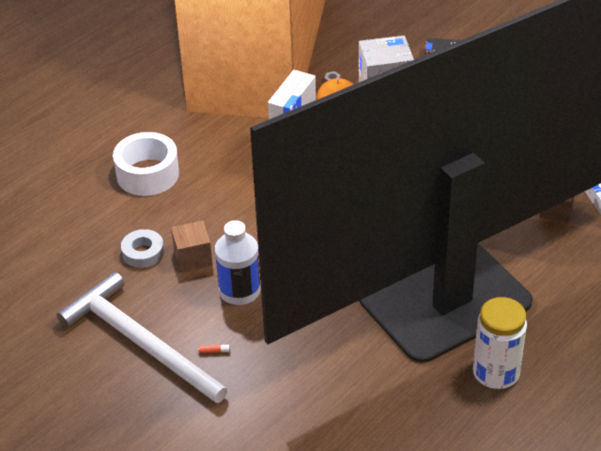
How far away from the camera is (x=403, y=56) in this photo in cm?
210.3

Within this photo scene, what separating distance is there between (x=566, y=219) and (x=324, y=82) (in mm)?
524

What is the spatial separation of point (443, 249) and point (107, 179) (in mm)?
627

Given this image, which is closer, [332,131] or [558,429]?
[332,131]

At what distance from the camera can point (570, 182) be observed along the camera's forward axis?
1.978m

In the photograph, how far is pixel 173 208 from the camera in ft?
7.055

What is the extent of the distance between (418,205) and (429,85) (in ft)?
0.655

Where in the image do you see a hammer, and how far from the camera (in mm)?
[138,334], 1924 mm

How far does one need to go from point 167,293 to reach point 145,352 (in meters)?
0.119

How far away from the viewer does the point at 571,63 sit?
1805 millimetres

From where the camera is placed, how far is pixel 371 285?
73.17 inches

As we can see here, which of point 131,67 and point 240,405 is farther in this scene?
point 131,67

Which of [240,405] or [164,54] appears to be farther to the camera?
[164,54]

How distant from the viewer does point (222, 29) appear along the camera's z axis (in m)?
2.194

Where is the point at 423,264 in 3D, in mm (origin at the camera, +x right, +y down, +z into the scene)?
(175, 55, 1898)

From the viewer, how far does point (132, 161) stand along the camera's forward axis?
2.225 m

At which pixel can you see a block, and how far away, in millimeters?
[192,246], 2015 millimeters

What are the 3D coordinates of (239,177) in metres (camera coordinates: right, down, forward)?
(-0.100, -0.080, 2.200)

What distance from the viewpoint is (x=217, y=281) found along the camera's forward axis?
79.93 inches
